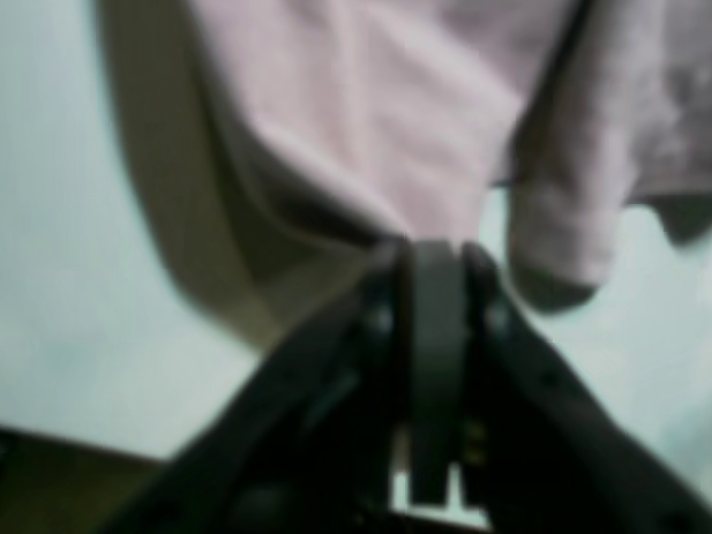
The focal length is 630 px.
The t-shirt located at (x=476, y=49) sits 17.6 centimeters from the camera.
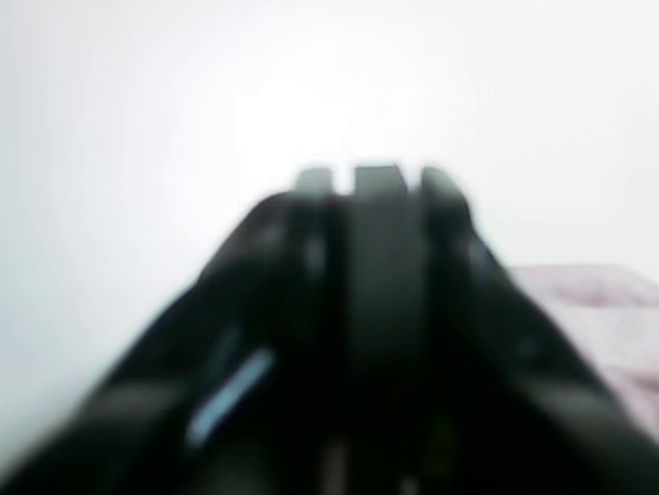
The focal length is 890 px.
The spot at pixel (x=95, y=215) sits 28.0 centimeters from the camera.
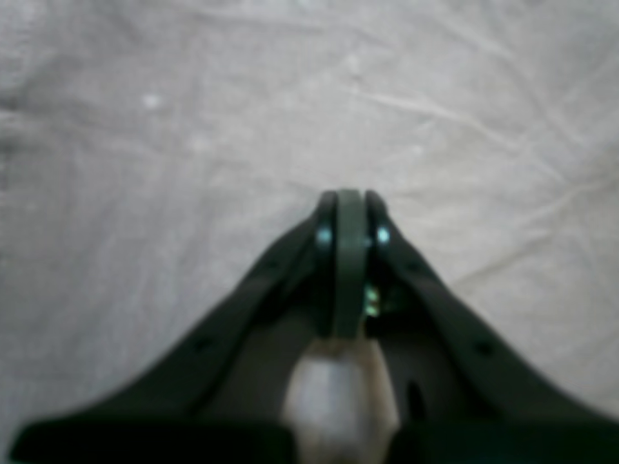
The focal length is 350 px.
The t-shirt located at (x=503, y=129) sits 15.9 centimeters from the camera.
